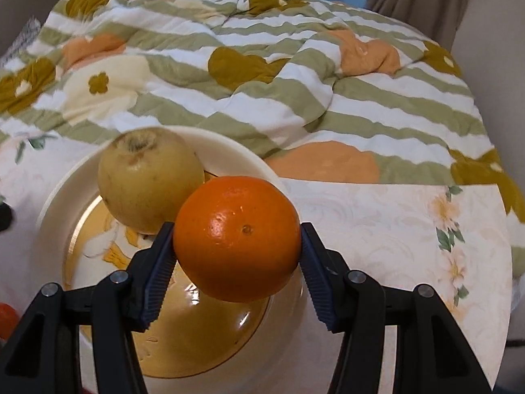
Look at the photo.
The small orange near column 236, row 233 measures 5.2 centimetres across.
